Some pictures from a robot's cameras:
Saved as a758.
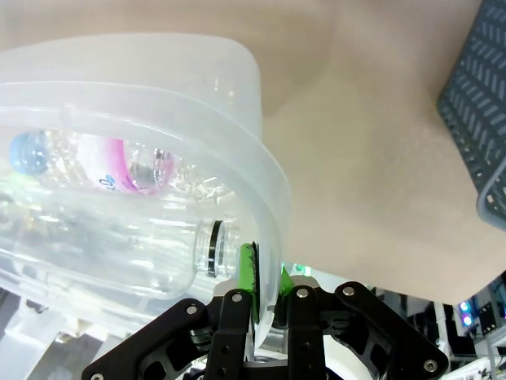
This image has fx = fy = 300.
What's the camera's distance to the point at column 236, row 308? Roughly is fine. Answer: 0.11 m
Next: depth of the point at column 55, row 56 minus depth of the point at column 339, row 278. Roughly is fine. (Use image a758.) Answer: -0.17 m
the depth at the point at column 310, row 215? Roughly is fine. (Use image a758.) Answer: 0.34 m
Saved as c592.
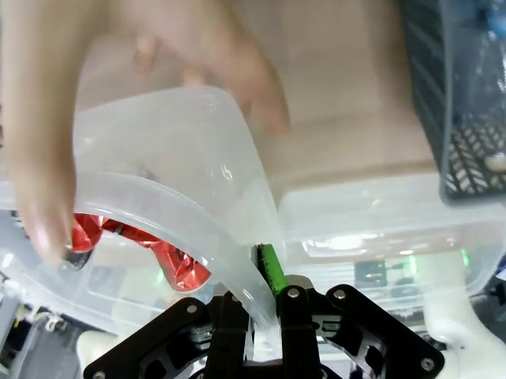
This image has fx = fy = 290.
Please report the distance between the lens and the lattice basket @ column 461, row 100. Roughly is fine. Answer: 0.26 m
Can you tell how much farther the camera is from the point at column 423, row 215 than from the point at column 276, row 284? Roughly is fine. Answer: 0.27 m
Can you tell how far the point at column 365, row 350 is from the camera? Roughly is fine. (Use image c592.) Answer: 0.09 m
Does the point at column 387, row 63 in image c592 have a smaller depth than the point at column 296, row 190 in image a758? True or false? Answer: True
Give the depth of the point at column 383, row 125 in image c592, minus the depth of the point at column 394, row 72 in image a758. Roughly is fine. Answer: 0.09 m
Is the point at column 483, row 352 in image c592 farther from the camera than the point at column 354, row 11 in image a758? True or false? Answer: True
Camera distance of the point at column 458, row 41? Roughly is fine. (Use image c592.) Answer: 0.21 m
